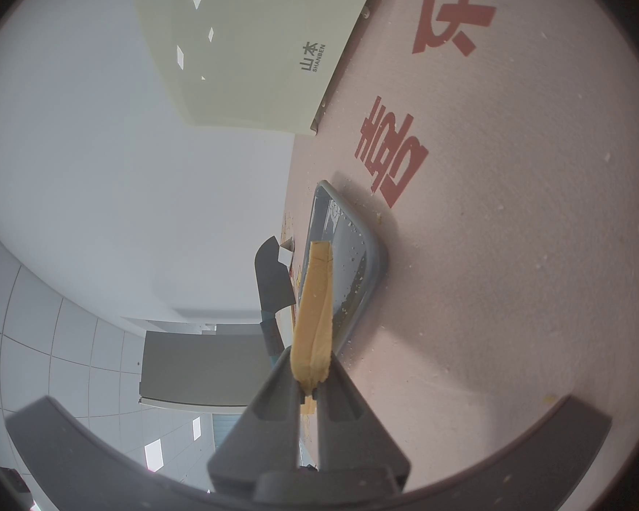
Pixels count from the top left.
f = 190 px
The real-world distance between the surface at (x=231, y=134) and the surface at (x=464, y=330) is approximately 18.6 inches.
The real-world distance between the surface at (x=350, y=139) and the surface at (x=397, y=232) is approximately 3.0 inches.
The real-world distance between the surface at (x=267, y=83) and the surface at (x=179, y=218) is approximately 22.5 inches.
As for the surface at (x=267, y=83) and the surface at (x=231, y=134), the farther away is the surface at (x=231, y=134).
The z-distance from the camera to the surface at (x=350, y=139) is 4.4 inches.
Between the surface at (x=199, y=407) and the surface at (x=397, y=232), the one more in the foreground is the surface at (x=397, y=232).
